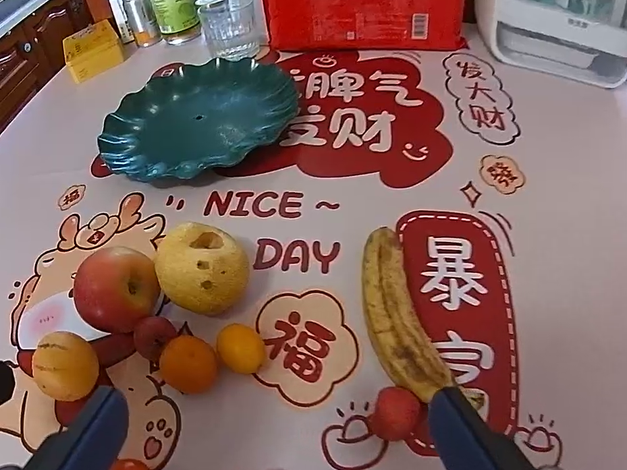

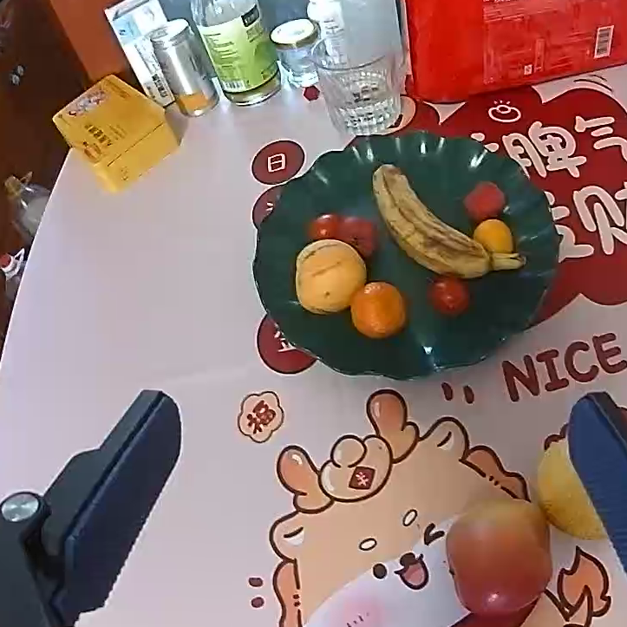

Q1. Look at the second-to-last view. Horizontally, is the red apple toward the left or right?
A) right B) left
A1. B

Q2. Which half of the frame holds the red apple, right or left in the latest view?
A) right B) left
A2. A

